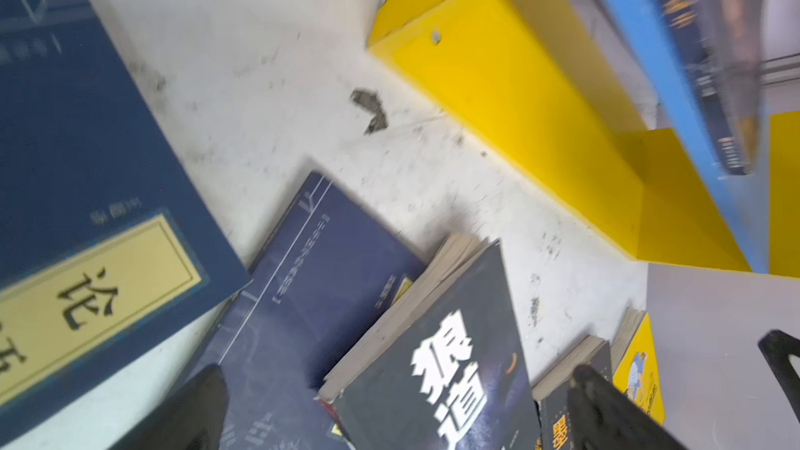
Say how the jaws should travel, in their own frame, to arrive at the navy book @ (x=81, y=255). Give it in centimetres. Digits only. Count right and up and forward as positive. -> [-11.3, 1.4, 3.9]
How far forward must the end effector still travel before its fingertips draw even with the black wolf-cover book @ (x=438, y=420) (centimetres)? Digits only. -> 7.8
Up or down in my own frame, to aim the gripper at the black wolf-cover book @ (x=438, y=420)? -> down
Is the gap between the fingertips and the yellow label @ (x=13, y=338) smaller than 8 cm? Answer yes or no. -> no
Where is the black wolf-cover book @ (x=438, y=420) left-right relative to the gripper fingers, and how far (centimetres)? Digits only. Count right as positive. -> 2.7
